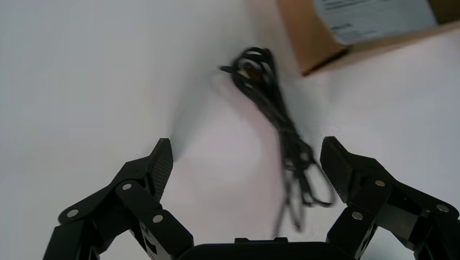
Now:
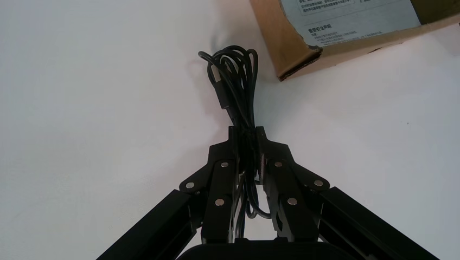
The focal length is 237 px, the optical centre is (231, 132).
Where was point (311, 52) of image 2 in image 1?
[340, 48]
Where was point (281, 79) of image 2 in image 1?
[303, 74]
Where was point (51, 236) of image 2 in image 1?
hidden
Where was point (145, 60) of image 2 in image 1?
[177, 54]
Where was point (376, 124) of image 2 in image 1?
[393, 120]
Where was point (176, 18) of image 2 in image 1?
[206, 15]
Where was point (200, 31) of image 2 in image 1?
[229, 27]
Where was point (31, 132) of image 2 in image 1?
[72, 121]
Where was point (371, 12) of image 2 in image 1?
[389, 12]
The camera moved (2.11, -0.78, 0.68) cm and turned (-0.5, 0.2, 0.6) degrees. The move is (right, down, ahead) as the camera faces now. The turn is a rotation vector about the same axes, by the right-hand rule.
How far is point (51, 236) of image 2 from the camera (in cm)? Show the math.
In image 1: hidden, so can't triangulate
Depth ≈ 14.7 cm
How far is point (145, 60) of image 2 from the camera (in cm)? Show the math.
In image 1: (177, 54)
Lens distortion: small
With the camera's turn undone = (177, 54) rotated by (0.5, -0.2, -0.6) degrees = (175, 52)
Parallax in x = 175 - 145 = 30 px
Pixels from centre = 175 - 231 = -56 px
Depth = (focal length · move right - pixels from centre · move ahead) / parallax = (237 · 2.11 - (-56) · 0.68) / 30 = (500.07 - (-38.08)) / 30 = 538.15 / 30 = 17.9 cm
